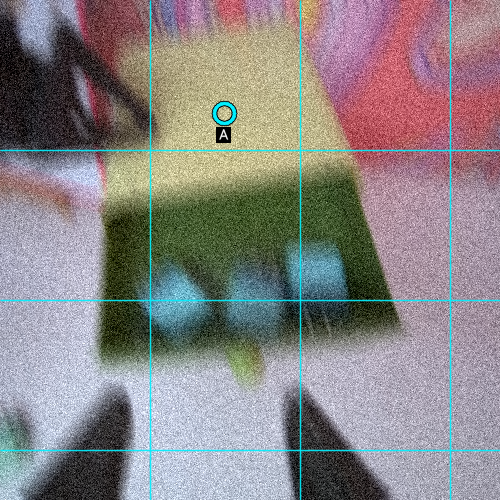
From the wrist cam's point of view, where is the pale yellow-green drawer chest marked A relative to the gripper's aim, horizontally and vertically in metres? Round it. Right by 0.01 m / up by 0.08 m.
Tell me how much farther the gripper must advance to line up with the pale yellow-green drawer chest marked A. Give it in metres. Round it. 0.19 m.
